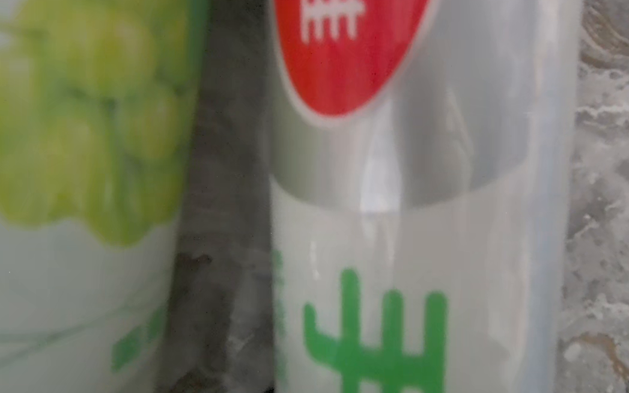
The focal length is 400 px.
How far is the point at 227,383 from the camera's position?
0.102 m

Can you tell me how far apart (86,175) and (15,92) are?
0.036 feet

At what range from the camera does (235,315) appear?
10.0 cm

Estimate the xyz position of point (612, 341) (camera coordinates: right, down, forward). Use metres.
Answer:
(0.079, 0.037, 0.094)

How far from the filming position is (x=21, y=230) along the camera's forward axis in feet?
0.179

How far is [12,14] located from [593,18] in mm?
103

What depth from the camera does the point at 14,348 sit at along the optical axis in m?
0.056

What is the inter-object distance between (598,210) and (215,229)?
9.2 cm

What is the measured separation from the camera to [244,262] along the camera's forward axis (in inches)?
3.84

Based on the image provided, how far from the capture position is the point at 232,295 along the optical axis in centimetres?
9.9

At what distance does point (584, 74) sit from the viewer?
8.4 centimetres

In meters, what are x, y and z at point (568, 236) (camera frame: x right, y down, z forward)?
(0.064, 0.009, 0.090)

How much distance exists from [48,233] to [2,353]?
1.3 centimetres

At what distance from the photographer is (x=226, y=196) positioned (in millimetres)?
95

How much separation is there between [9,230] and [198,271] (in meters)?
0.047

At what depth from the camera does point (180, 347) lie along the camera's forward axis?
0.332 feet

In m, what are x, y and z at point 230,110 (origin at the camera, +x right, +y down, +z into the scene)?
(-0.017, -0.018, 0.092)
